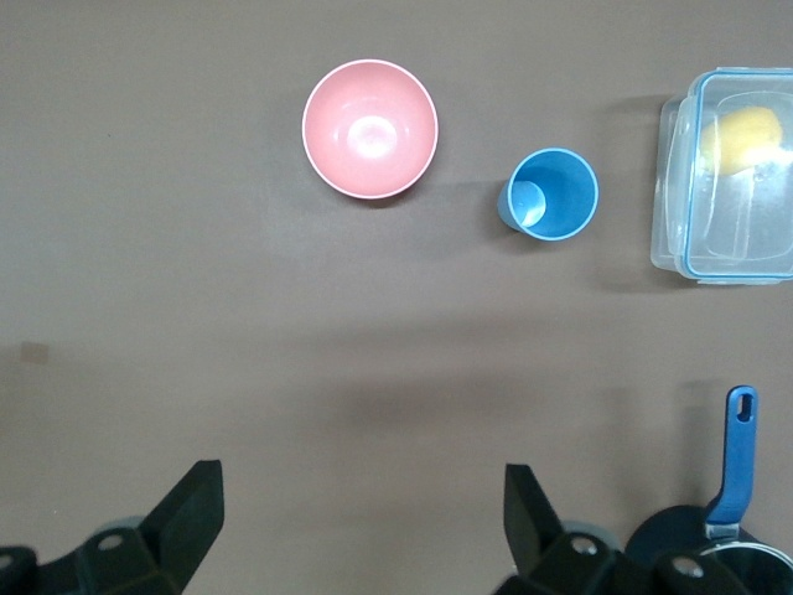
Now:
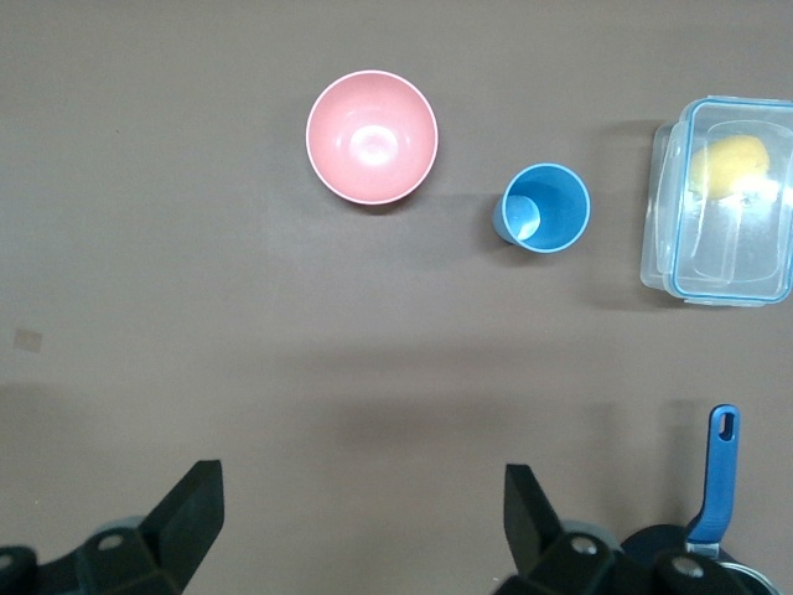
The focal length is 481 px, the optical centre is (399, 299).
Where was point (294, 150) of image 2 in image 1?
[291, 146]
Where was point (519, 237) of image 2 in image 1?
[525, 224]
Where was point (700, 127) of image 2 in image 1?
[710, 100]
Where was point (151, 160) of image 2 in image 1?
[146, 164]
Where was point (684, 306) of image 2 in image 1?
[697, 287]
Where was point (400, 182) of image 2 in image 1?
[401, 174]
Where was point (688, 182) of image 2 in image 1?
[698, 159]
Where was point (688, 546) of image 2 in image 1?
[707, 527]
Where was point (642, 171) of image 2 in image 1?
[649, 149]
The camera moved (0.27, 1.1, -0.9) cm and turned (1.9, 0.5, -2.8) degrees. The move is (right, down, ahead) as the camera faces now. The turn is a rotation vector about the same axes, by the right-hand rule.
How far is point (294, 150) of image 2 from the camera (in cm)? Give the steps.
Same point in image 1: (291, 146)
Lens distortion: small
Corrected for the turn = (291, 146) rotated by (-1.9, -0.5, 2.8) degrees = (295, 158)
Disparity in y = 158 - 150 = 8 px, too small to triangulate
Depth: about 54.3 cm
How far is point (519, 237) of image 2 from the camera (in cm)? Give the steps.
Same point in image 1: (525, 224)
Lens distortion: small
Corrected for the turn = (525, 224) rotated by (-1.9, -0.5, 2.8) degrees = (523, 246)
Disparity in y = 246 - 237 = 9 px, too small to triangulate
Depth: about 55.3 cm
